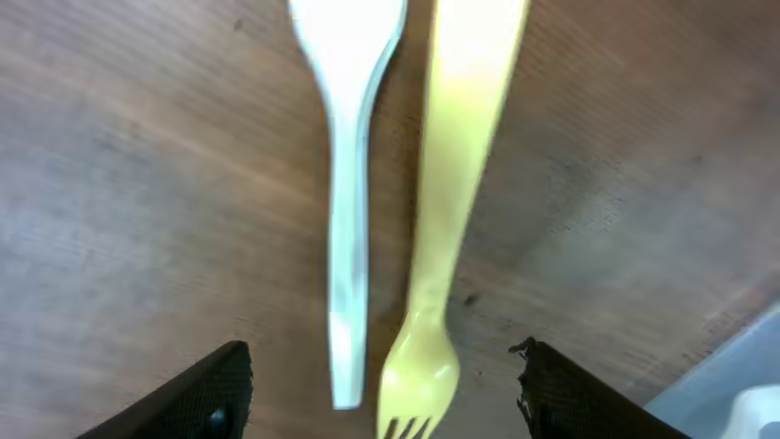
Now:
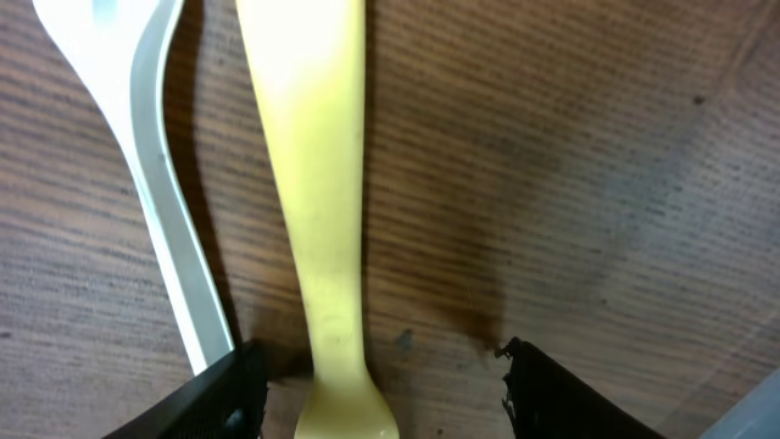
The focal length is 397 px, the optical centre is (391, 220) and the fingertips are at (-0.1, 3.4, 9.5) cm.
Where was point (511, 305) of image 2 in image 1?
[547, 291]
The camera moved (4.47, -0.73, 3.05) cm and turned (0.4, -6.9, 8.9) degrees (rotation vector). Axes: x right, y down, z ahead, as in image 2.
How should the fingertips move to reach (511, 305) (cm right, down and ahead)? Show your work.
Match in image 1: (547, 291)
Lens distortion: small
Without the rotation = (547, 291) rotated by (-0.4, 6.9, -8.9) degrees = (615, 268)
Disparity in x = 615 - 511 = 104 px
Pixels from centre = 615 - 391 = 224 px
Depth = (focal length * move right - pixels from centre * move ahead) / disparity = (397 * 4.47 - 224 * 3.05) / 104 = (1774.59 - 683.2) / 104 = 1091.39 / 104 = 10.5 cm
Right of the camera = (x - centre x) * depth / focal length = (511 - 391) * 10.5 / 397 = 3.2 cm
Down from the camera = (y - centre y) * depth / focal length = (305 - 220) * 10.5 / 397 = 2.2 cm
Offset = (right, down, depth) - fingertips = (3.2, 2.2, 10.5) - (-0.1, 3.4, 9.5) = (3.3, -1.2, 1.0) cm
Between the fingers? maybe
